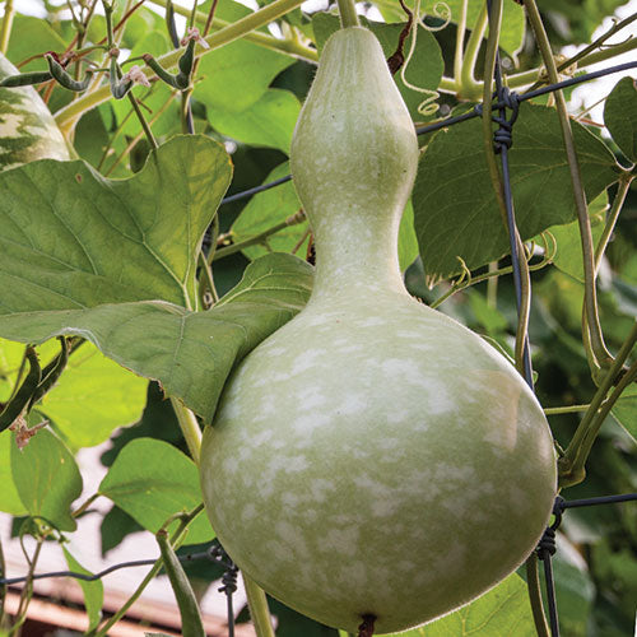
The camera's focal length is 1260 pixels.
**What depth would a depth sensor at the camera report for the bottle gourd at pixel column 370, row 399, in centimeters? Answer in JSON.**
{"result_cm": 55.5}

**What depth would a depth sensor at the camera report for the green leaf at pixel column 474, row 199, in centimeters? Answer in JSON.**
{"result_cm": 81.6}

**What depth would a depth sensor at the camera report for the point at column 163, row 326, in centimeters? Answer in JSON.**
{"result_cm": 61.6}

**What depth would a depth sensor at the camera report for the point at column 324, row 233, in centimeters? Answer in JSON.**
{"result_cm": 66.7}

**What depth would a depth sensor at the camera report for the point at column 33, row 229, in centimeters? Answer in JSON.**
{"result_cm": 68.0}

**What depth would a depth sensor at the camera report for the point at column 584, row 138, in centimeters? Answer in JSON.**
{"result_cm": 77.8}

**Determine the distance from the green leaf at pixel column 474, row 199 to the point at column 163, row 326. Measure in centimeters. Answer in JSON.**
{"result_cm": 27.9}

